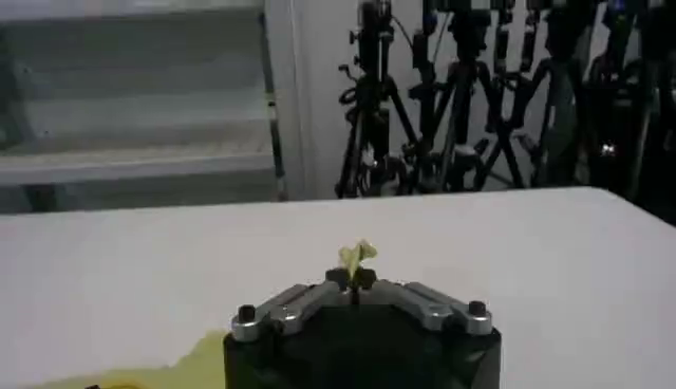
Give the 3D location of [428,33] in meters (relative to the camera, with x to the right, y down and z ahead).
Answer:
(0.223, -0.435, 0.904)

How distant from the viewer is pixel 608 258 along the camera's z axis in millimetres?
315

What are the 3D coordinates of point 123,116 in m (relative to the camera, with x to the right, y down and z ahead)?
(-0.751, -0.289, 1.189)

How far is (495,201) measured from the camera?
426mm

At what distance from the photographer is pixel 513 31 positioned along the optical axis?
44.51 inches

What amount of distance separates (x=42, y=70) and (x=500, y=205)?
4.676ft

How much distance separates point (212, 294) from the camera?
0.991 ft

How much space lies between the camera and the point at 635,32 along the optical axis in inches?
40.73

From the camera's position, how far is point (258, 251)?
1.174 feet

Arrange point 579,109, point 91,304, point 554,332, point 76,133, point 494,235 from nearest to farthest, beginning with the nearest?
point 554,332, point 91,304, point 494,235, point 579,109, point 76,133

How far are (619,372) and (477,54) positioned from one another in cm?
93.2

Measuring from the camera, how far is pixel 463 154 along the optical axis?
106.4cm

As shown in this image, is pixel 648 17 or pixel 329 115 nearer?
pixel 648 17

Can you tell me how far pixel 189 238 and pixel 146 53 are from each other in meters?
1.00

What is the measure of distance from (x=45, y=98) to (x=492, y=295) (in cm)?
147.9

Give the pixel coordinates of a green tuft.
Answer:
(355,256)

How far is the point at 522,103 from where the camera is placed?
3.664ft
